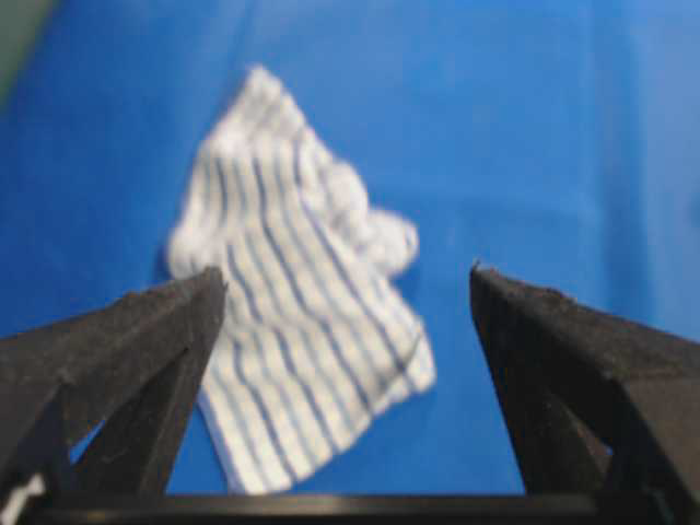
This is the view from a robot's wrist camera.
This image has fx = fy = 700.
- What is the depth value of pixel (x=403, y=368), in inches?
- Approximately 15.6 in.
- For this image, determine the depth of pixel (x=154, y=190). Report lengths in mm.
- Around 467 mm.
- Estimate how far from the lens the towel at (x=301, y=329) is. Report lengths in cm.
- Roughly 39.8 cm from the viewpoint.
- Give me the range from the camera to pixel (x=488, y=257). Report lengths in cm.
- Around 43.7 cm.
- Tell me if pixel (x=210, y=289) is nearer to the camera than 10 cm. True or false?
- false
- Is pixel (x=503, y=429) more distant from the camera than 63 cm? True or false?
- false
